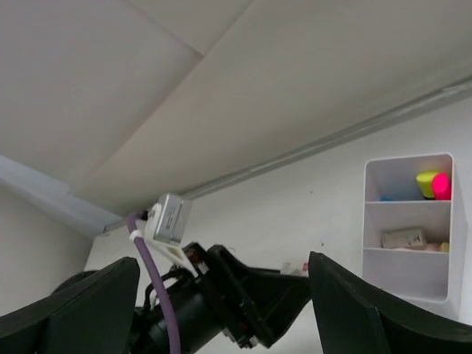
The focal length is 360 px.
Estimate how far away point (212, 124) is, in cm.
69.3
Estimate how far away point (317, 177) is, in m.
0.65
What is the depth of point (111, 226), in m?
1.02
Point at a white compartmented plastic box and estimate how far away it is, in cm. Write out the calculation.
Pixel: (424, 278)
Opposite edges: (364, 233), (466, 237)
Size in pixels = √((466 - 364)² + (237 - 233)²) = 102 px
Real size ≈ 12.0 cm
Distance = focal length · real size / size in pixels = 360 · 12.0 / 102 = 42.4 cm
